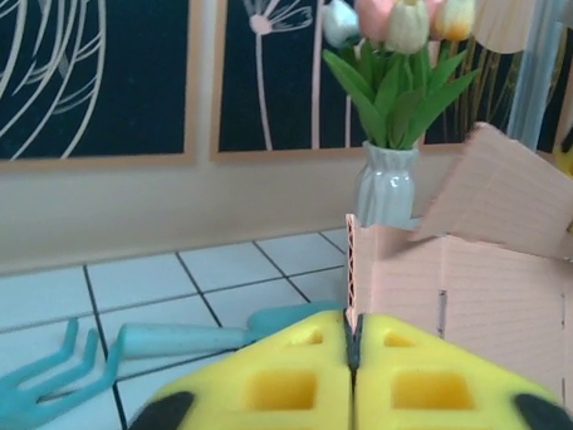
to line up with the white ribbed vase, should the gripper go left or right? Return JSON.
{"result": "right"}
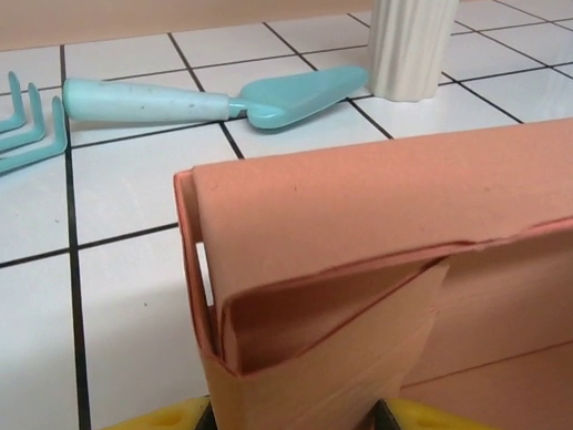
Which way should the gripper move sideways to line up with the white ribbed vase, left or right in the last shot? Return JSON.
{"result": "right"}
